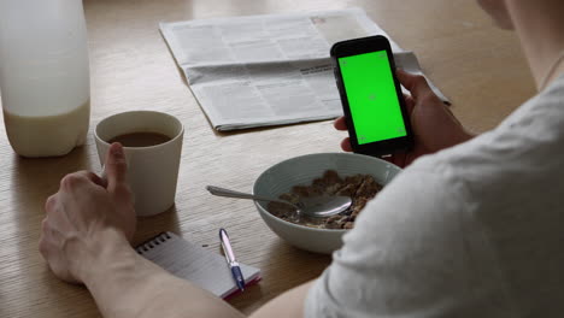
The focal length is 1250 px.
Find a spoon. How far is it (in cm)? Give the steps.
Location: (300, 207)
Edge pixels: (206, 189), (347, 207)
Size in pixels = √((347 - 206)² + (207 - 189)²) = 142 px
True size ≈ 14.9 cm
Depth = focal length · true size / size in pixels = 1250 · 14.9 / 142 = 131.2 cm
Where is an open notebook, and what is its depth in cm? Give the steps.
Location: (195, 264)
Edge pixels: (142, 243), (250, 284)
Size in pixels = √((250 - 142)² + (284 - 243)²) = 116 px
True size ≈ 11.6 cm
Depth = focal length · true size / size in pixels = 1250 · 11.6 / 116 = 125.0 cm
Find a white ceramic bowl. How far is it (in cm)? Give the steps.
Location: (305, 177)
Edge pixels: (264, 221), (376, 158)
Size in pixels = √((376 - 264)² + (221 - 158)²) = 129 px
True size ≈ 13.8 cm
Depth = focal length · true size / size in pixels = 1250 · 13.8 / 129 = 133.7 cm
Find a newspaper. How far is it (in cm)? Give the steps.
Location: (269, 64)
Edge pixels: (182, 69), (413, 54)
Size in pixels = √((413 - 182)² + (69 - 54)²) = 231 px
True size ≈ 30.6 cm
Depth = focal length · true size / size in pixels = 1250 · 30.6 / 231 = 165.6 cm
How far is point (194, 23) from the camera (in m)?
1.76
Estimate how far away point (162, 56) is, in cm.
167.4
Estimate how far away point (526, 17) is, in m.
1.05
